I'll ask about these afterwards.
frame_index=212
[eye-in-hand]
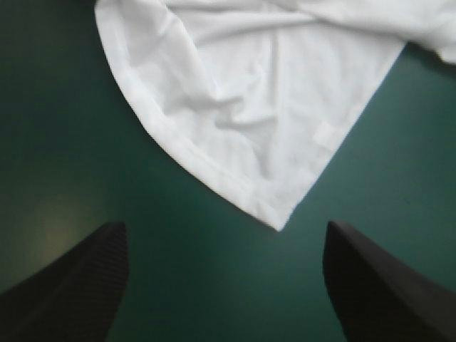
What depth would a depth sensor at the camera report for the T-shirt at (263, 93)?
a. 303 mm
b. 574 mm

a. 303 mm

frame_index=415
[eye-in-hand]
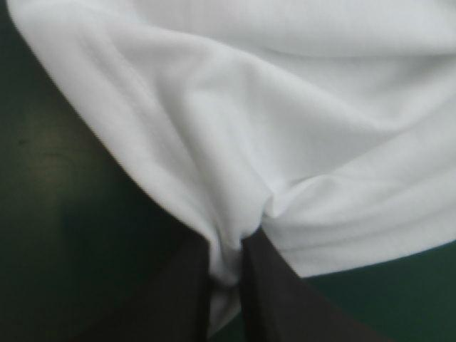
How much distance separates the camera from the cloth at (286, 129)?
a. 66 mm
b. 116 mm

b. 116 mm

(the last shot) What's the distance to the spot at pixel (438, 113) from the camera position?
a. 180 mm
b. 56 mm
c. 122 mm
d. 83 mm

c. 122 mm

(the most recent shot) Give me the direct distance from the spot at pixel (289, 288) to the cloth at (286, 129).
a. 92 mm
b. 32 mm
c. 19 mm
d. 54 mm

d. 54 mm

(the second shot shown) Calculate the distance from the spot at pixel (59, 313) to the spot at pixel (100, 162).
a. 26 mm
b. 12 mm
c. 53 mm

c. 53 mm

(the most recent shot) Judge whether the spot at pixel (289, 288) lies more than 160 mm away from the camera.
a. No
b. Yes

a. No

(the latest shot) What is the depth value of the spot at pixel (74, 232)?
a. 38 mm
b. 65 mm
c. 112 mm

c. 112 mm

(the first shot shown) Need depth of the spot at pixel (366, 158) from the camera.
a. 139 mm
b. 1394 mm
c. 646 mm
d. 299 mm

d. 299 mm

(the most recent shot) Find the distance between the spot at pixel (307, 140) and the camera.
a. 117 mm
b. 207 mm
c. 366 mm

a. 117 mm

